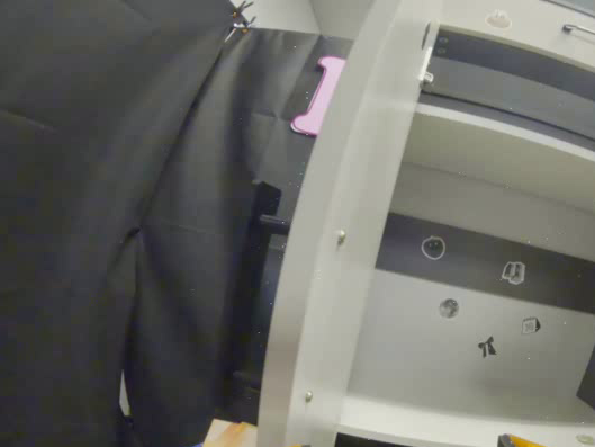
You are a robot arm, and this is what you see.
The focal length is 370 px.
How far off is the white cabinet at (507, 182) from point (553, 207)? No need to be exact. 130 millimetres
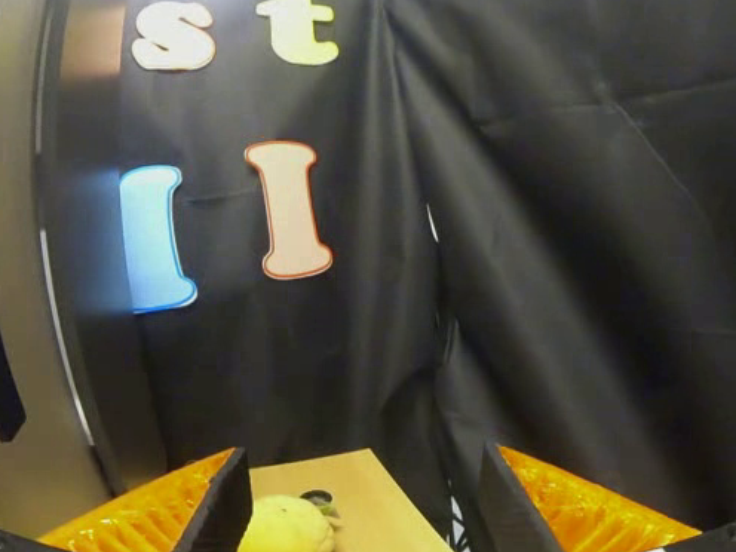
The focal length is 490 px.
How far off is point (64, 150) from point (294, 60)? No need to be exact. 806 millimetres
